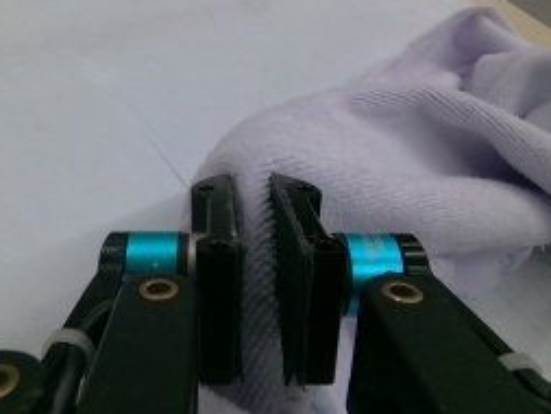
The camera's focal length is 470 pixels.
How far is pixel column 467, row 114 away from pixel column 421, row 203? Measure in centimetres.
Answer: It comes to 5.2 centimetres.
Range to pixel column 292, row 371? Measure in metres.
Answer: Estimated at 0.087 metres.
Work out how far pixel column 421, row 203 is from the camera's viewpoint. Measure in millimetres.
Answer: About 132 millimetres.
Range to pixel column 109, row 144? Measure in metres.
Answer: 0.200 metres or so.
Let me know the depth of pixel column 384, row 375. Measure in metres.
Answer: Approximately 0.067 metres.
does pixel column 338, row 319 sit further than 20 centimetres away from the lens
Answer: No
